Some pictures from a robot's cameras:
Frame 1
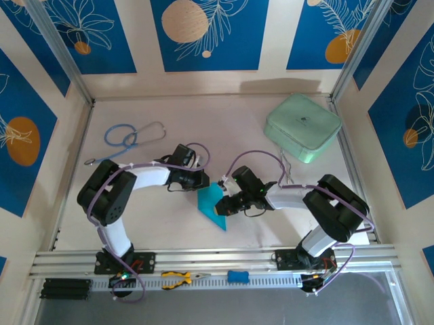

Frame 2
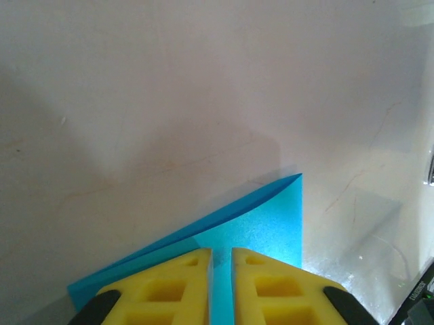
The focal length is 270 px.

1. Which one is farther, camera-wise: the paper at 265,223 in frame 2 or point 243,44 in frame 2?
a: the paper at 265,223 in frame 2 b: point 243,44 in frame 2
a: the paper at 265,223 in frame 2
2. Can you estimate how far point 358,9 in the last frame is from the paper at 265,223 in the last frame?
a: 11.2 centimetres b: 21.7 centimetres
a: 11.2 centimetres
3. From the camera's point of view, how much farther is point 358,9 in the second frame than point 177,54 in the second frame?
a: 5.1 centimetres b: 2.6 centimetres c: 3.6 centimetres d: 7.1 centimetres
a: 5.1 centimetres
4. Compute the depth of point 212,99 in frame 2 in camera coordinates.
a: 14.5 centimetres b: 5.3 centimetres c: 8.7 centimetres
c: 8.7 centimetres
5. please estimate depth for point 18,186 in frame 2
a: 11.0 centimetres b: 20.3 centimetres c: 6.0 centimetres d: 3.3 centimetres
c: 6.0 centimetres
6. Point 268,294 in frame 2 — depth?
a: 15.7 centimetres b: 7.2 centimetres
b: 7.2 centimetres
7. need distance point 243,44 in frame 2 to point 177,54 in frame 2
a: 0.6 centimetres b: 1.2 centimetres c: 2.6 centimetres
c: 2.6 centimetres
